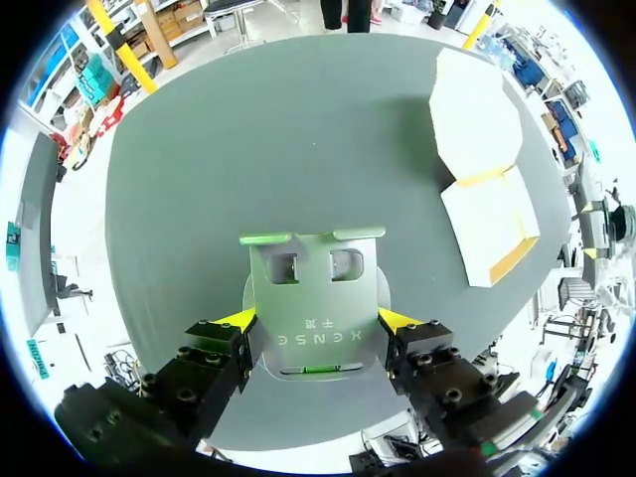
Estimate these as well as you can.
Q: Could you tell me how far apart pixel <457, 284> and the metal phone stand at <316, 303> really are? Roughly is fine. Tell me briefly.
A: It's about 25 cm.
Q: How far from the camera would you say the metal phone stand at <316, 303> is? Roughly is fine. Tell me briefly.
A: The camera is 9 cm from the metal phone stand at <316, 303>.
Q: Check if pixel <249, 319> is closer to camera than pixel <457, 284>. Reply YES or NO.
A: YES
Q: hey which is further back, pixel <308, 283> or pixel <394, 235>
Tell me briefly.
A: Pixel <394, 235>, it's more distant.
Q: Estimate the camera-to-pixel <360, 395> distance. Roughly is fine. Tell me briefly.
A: It's 21 cm away.
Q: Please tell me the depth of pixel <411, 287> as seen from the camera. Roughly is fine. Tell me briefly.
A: Roughly 23 cm from the viewpoint.
